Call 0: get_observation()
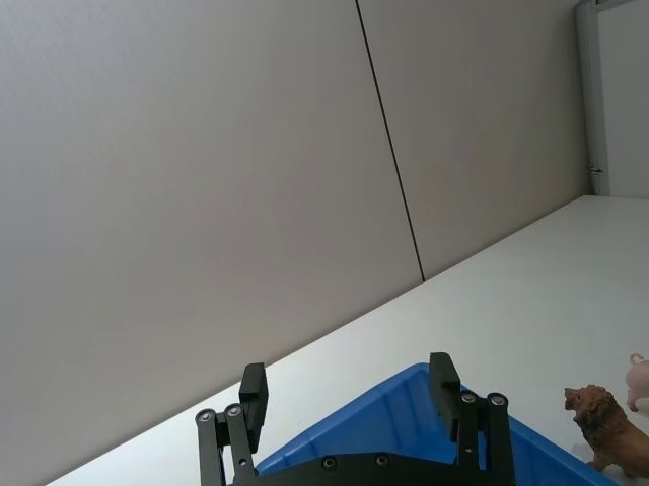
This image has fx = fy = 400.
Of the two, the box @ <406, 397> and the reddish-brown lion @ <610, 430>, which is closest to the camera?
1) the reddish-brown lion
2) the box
1)

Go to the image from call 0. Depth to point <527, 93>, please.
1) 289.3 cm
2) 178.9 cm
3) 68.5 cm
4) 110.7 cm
3)

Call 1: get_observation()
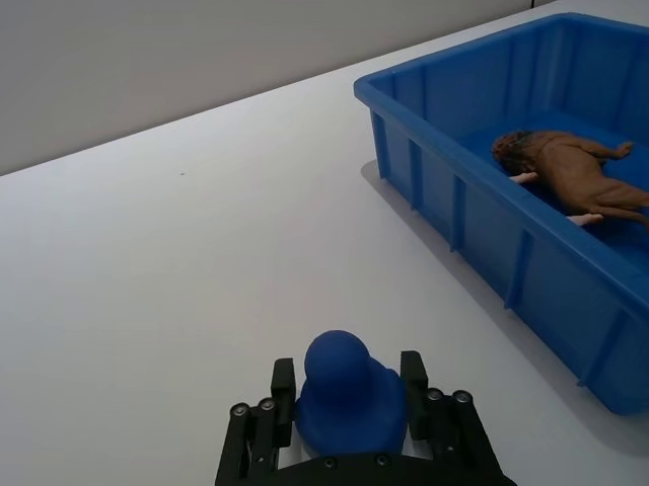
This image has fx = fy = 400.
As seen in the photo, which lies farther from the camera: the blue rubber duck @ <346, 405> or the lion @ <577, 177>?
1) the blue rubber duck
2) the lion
2)

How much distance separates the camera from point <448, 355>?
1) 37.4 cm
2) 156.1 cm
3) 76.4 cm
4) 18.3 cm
4)

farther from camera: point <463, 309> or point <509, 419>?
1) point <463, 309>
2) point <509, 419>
1)

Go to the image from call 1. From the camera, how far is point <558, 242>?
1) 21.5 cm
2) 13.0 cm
2)

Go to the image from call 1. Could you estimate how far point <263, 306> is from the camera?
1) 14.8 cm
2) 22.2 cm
2)

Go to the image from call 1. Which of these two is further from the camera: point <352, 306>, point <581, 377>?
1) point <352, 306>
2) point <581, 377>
1)

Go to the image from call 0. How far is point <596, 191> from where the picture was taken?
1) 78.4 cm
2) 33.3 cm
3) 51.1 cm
1)

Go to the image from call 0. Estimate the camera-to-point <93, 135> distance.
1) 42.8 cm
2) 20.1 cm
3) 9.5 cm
1)

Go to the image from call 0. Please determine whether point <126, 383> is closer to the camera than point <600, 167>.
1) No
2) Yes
2)

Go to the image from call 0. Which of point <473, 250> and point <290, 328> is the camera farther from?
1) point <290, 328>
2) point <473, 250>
2)

